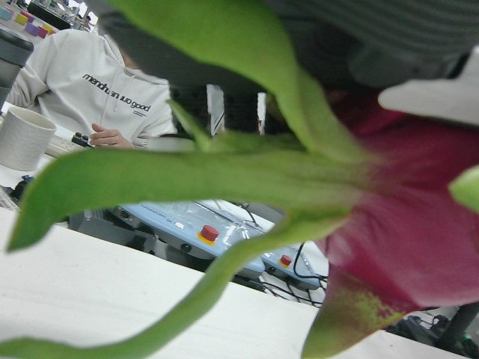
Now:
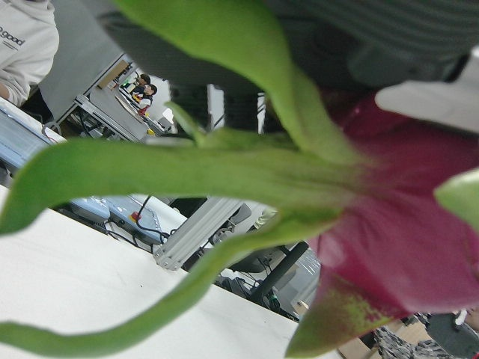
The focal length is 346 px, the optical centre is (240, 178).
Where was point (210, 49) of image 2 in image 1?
moved
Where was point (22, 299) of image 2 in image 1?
out of view
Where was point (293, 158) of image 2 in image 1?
moved
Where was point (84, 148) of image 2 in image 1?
moved
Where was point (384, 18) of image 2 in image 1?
on the gripper
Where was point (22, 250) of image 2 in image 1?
[186, 337]
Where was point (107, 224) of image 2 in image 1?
[260, 276]
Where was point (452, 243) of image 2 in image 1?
moved
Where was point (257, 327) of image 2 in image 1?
out of view
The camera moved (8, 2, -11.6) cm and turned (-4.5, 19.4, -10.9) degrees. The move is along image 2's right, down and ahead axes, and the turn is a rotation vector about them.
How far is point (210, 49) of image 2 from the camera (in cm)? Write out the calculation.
Match in image 1: it moved, so can't triangulate
Estimated depth ≈ 7.6 cm
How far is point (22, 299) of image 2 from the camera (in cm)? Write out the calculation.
Match in image 1: out of view, so can't triangulate
Estimated depth ≈ 38.0 cm
